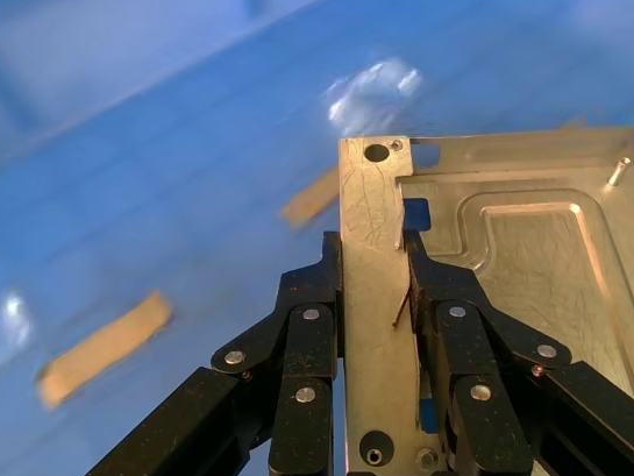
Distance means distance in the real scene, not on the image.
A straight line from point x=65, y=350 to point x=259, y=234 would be 11 cm long.
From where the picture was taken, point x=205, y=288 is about 26 cm away.
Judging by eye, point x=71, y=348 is 24 cm from the camera.
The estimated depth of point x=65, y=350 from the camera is 24 cm.
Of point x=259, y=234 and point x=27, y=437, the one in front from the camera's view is point x=27, y=437.
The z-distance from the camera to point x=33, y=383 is 24 cm.
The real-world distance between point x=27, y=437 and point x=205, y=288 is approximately 10 cm.
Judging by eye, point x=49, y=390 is 23 cm from the camera.
